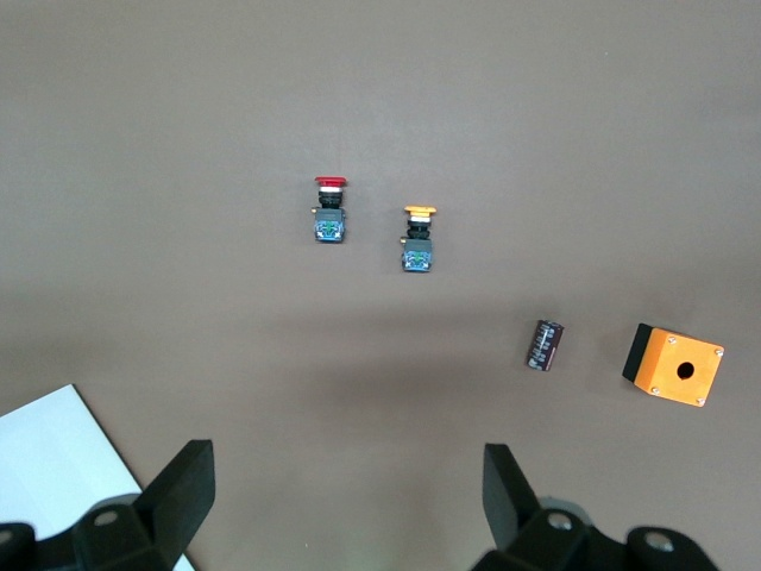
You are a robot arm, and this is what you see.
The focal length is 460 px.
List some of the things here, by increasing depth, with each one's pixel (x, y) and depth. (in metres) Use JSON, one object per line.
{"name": "white board", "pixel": [56, 462], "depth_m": 0.543}
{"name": "yellow push button switch", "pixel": [661, 363], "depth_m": 0.547}
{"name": "black cylindrical capacitor", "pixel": [547, 334], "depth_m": 0.581}

